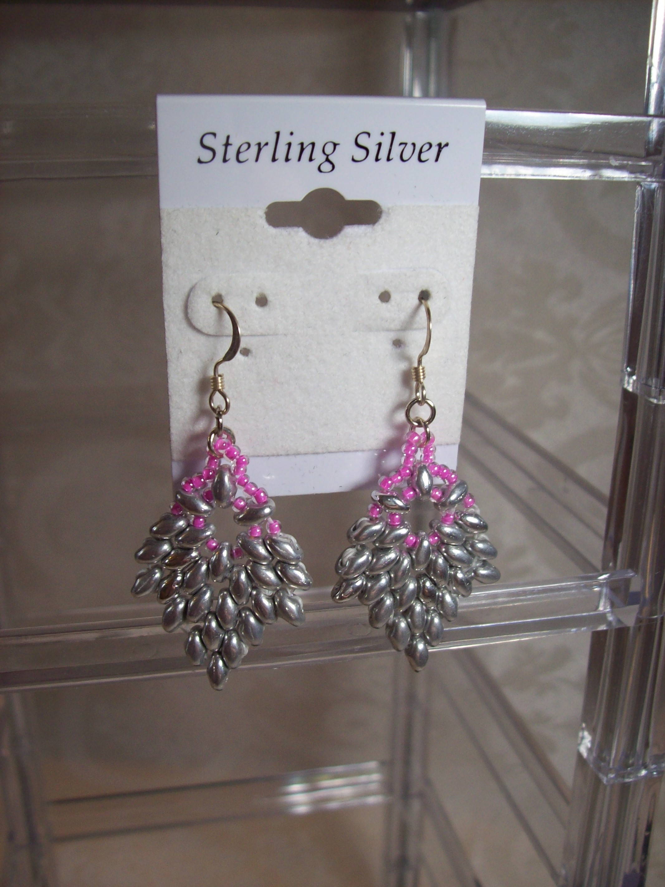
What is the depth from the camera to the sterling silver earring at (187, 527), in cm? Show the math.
Edge pixels: (212, 302), (303, 622)
Physical size across the line of sight: about 4.2 cm
Size in the image = sqrt((303 - 212)^2 + (622 - 302)^2) = 333 px
Focal length: about 920 px
Distance = focal length * physical size / size in the image = 920 * 4.2 / 333 = 11.6 cm
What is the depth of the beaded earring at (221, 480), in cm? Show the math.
Edge pixels: (211, 302), (303, 622)
Physical size across the line of sight: about 4.2 cm
Size in the image = sqrt((303 - 211)^2 + (622 - 302)^2) = 333 px
Distance = focal length * physical size / size in the image = 920 * 4.2 / 333 = 11.6 cm
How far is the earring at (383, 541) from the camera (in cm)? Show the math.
Edge pixels: (429, 290), (333, 601)
Physical size across the line of sight: about 4.3 cm
Size in the image = sqrt((429 - 333)^2 + (601 - 290)^2) = 325 px
Distance = focal length * physical size / size in the image = 920 * 4.3 / 325 = 12.2 cm
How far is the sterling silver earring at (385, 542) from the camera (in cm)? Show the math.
Edge pixels: (429, 294), (334, 601)
Physical size across the line of sight: about 4.2 cm
Size in the image = sqrt((429 - 334)^2 + (601 - 294)^2) = 321 px
Distance = focal length * physical size / size in the image = 920 * 4.2 / 321 = 12.0 cm
